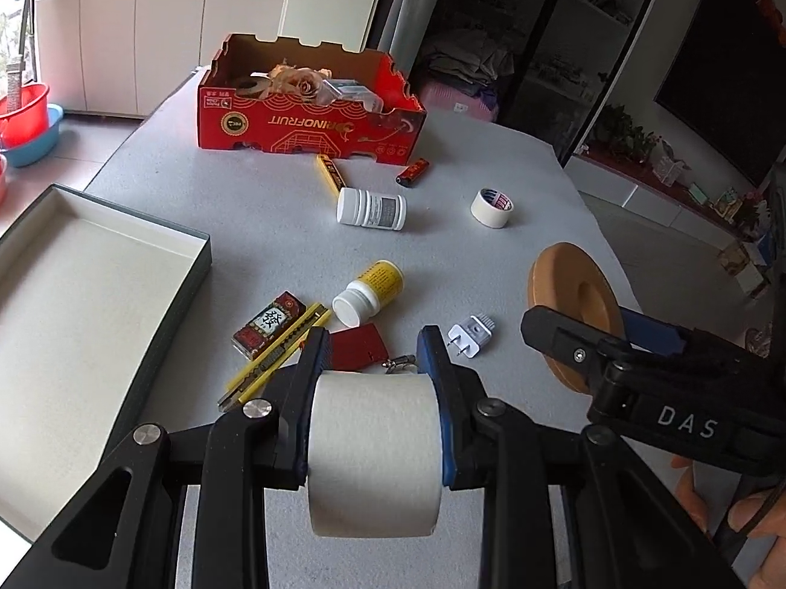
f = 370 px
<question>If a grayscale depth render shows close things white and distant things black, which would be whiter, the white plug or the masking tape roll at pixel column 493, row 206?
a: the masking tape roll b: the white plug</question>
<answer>b</answer>
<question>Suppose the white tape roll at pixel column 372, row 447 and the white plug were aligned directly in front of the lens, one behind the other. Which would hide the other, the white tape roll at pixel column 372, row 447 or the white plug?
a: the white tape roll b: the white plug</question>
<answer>a</answer>
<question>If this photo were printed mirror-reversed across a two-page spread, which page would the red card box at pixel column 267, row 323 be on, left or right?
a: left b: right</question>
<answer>b</answer>
